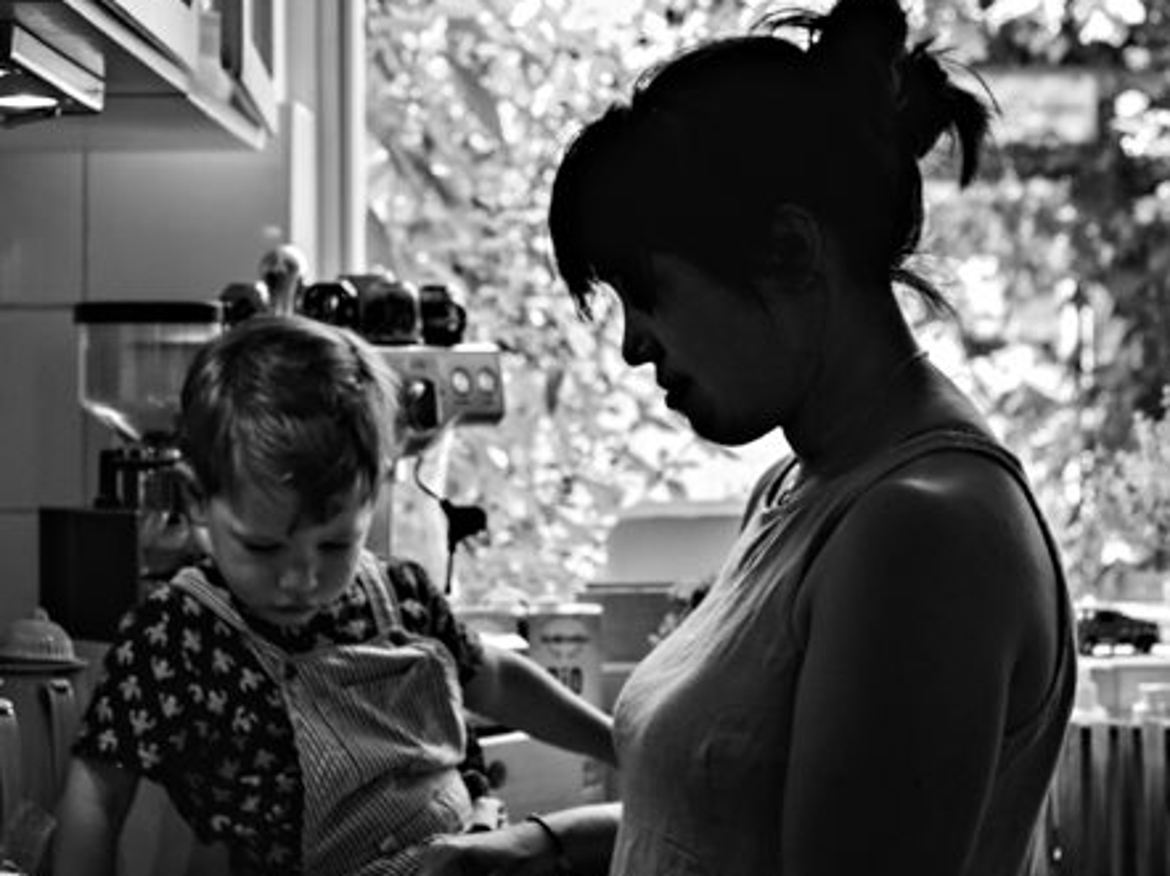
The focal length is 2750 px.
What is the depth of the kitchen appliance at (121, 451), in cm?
244.5
